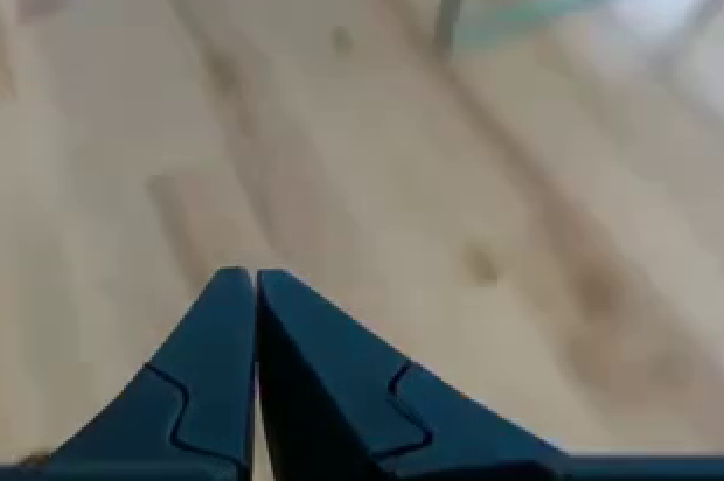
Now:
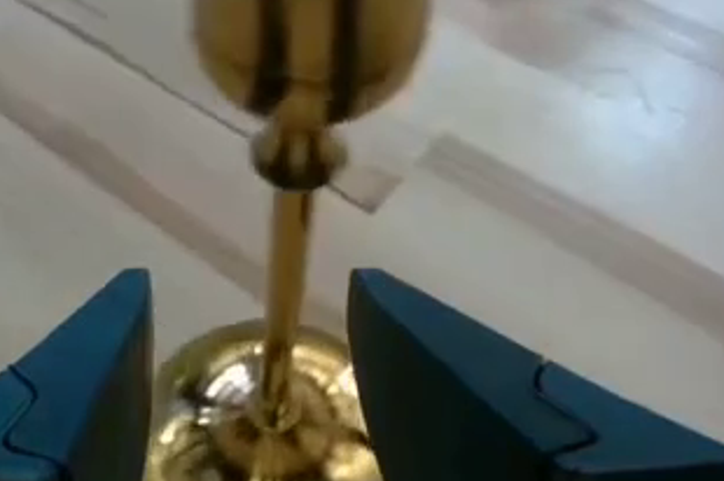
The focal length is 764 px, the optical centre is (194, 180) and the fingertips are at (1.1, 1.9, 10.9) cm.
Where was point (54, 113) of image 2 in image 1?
[199, 251]
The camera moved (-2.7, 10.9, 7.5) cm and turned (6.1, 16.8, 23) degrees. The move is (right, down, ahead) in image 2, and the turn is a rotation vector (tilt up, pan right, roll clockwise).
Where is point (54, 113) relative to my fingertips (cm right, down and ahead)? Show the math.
Match in image 1: (199, 251)
Lens distortion: small
With the camera's turn undone = (199, 251) rotated by (-6.1, -16.8, -23) degrees = (20, 375)
Parallax in y = 375 - 113 = 262 px
Pixels from centre = 375 - 180 = 195 px
Depth = (focal length * move down - pixels from centre * move ahead) / parallax = (764 * 10.9 - 195 * 7.5) / 262 = (8327.6 - 1462.5) / 262 = 6865.1 / 262 = 26.2 cm
Right of the camera = (x - centre x) * depth / focal length = (54 - 194) * 26.2 / 764 = -4.8 cm
Down from the camera = (y - centre y) * depth / focal length = (113 - 180) * 26.2 / 764 = -2.3 cm
From the fingertips = (right, down, depth) - fingertips = (-4.8, -2.3, 26.2) - (1.1, 1.9, 10.9) = (-5.9, -4.2, 15.3) cm
Between the fingers? no
